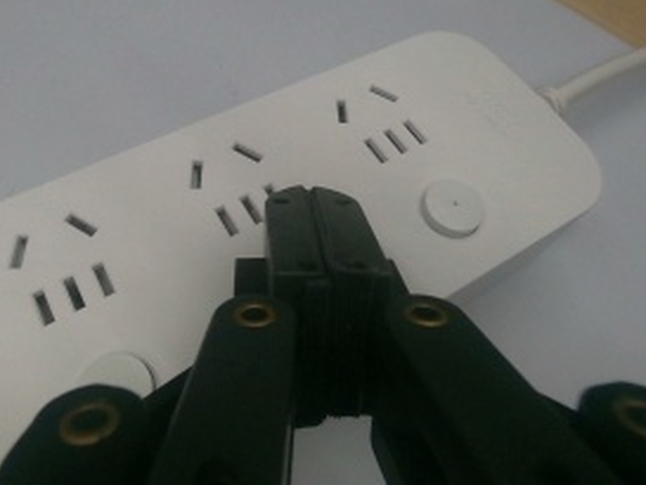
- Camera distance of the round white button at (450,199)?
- I'd estimate 118 millimetres.
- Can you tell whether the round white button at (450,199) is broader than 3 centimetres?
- No
